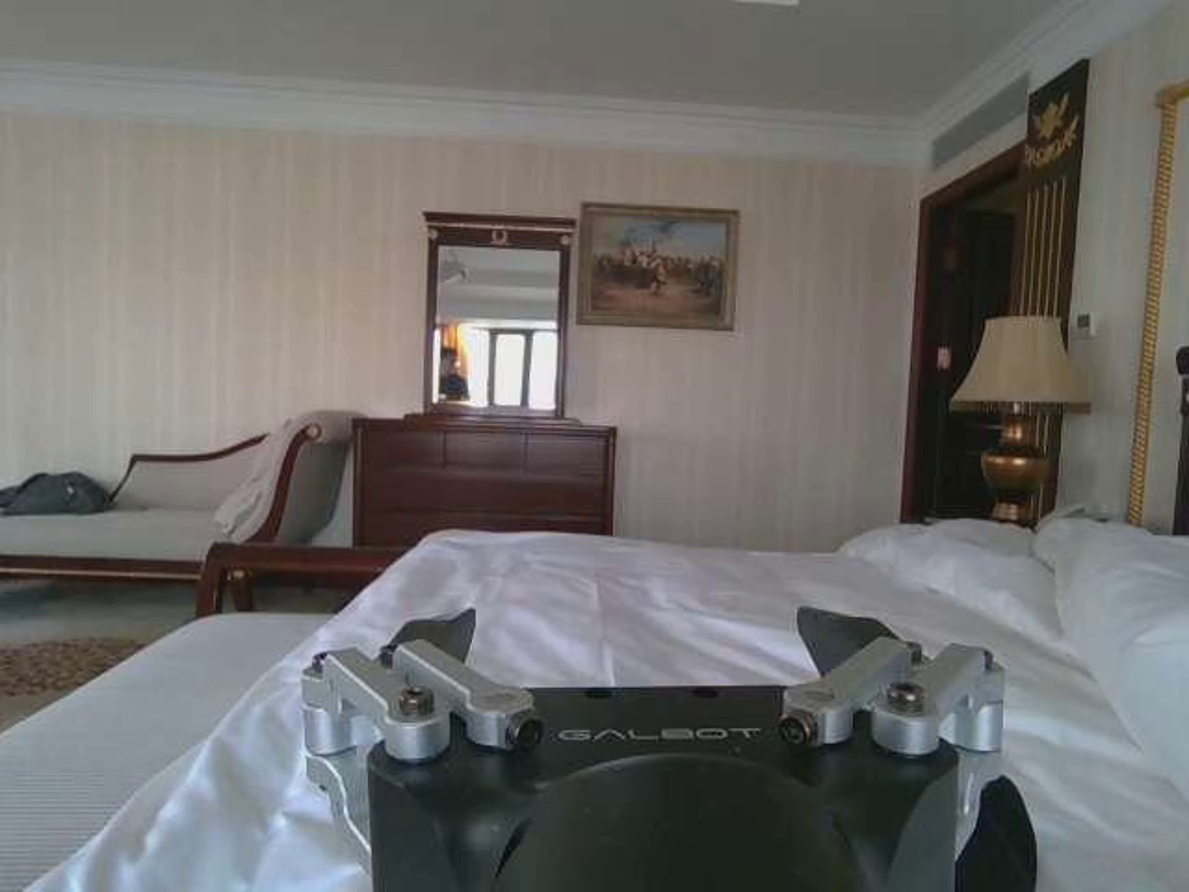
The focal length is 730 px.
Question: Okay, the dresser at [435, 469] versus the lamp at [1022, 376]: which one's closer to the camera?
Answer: the lamp

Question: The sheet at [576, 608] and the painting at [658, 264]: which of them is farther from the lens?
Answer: the painting

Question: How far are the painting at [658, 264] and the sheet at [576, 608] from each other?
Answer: ~2.865 meters

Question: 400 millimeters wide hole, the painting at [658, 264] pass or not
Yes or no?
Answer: no

